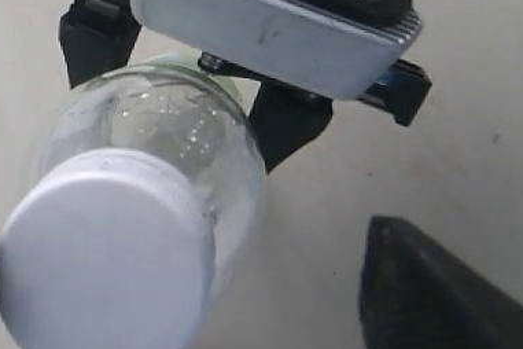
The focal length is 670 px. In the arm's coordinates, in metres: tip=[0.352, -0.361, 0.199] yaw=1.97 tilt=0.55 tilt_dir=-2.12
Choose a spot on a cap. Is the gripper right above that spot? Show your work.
Cap: pixel (105, 265)
Where the gripper would land: (186, 263)
Gap right in the picture ≈ -0.012 m
Gap up in the picture ≈ 0.001 m
Picture right, in the arm's axes = (cos(yaw), sin(yaw)) = (cos(1.97), sin(1.97)) = (-0.389, 0.921)
Picture up, in the arm's axes = (-sin(yaw), cos(yaw)) = (-0.921, -0.389)
Move = gap right × picture right + gap up × picture up = -0.012 × (-0.389, 0.921) + 0.001 × (-0.921, -0.389) = (0.004, -0.011) m
Target = tip + move = (0.352, -0.361) + (0.004, -0.011) = (0.356, -0.372) m
Distance to move = √(0.004² + (-0.011)²) = 0.012 m
Lined up (within 0.02 m)? 0.012 < 0.02, so yes
